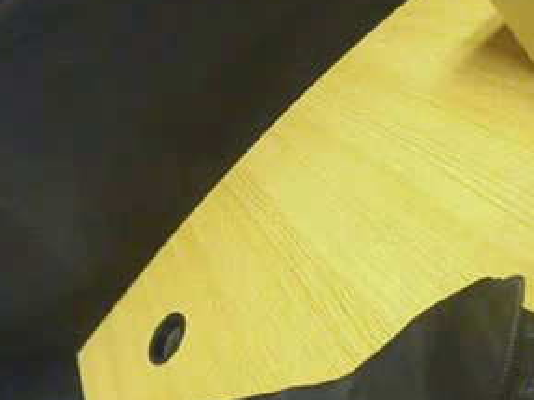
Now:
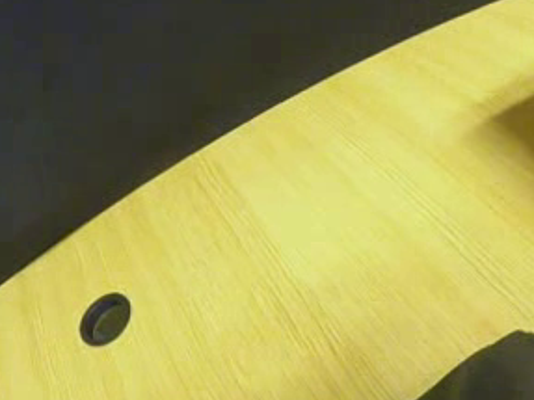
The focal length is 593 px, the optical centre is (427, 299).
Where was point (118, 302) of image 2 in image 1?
[176, 320]
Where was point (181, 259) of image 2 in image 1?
[222, 265]
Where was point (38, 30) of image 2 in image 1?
[27, 99]
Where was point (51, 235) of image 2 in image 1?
[119, 275]
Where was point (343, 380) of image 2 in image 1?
[354, 338]
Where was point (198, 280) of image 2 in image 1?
[235, 280]
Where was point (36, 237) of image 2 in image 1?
[105, 279]
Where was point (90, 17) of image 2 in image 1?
[67, 75]
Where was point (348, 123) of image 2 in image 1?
[350, 99]
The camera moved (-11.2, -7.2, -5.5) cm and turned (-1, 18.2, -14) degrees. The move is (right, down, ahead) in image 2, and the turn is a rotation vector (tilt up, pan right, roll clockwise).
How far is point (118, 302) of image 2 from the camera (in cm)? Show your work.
Match in image 1: (176, 320)
Lens distortion: too large to triangulate
Depth ≈ 49.8 cm
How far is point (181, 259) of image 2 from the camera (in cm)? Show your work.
Match in image 1: (222, 265)
Lens distortion: too large to triangulate
Depth ≈ 51.3 cm
